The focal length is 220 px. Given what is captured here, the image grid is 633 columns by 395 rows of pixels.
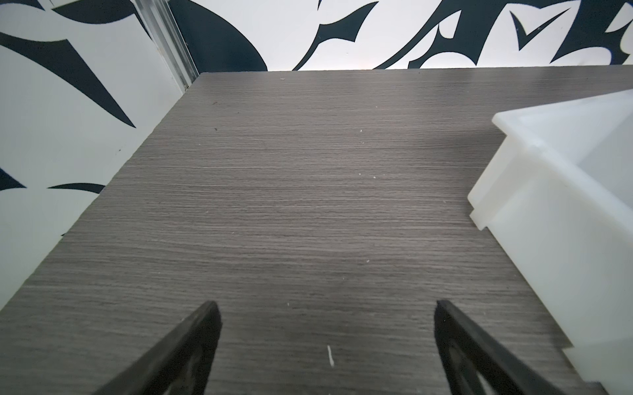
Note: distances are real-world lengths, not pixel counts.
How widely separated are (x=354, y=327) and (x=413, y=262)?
0.063 meters

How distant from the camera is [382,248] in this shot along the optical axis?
179 millimetres

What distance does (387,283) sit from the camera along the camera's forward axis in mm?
162

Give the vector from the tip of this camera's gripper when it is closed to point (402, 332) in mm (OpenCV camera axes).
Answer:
(51, 36, 48)

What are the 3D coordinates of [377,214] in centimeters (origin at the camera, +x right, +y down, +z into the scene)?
(4.8, 2.2, 19.9)

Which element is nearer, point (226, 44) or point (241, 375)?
point (241, 375)

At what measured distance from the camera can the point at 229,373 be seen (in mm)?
134

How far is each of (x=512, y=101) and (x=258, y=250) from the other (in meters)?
0.378

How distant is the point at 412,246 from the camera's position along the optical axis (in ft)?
0.585

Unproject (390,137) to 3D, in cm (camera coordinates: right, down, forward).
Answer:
(8.1, -5.9, 27.0)

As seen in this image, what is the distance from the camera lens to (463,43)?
380 mm

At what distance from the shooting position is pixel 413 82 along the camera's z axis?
35.7 cm

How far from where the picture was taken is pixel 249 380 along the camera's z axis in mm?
131

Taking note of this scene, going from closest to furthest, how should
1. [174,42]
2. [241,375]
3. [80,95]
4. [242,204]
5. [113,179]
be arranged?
[241,375] < [242,204] < [113,179] < [80,95] < [174,42]

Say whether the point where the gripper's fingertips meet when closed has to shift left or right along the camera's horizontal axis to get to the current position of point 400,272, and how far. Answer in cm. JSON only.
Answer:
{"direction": "right", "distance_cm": 5.8}

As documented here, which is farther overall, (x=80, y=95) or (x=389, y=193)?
(x=80, y=95)

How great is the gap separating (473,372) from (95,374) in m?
0.208

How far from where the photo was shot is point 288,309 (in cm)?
15.4

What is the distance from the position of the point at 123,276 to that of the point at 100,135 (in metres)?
0.232

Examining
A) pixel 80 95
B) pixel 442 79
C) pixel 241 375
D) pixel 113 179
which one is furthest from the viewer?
pixel 442 79

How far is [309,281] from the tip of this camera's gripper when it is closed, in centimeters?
7.3

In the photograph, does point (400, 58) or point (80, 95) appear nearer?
point (80, 95)

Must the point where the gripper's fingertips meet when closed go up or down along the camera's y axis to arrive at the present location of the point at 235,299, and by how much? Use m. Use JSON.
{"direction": "down", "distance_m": 0.024}

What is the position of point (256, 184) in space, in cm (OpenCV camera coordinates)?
(-7.0, -0.4, 23.2)

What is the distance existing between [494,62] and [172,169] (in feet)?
1.756

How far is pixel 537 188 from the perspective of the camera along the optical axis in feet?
0.427

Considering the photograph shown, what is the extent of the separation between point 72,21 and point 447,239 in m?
0.480
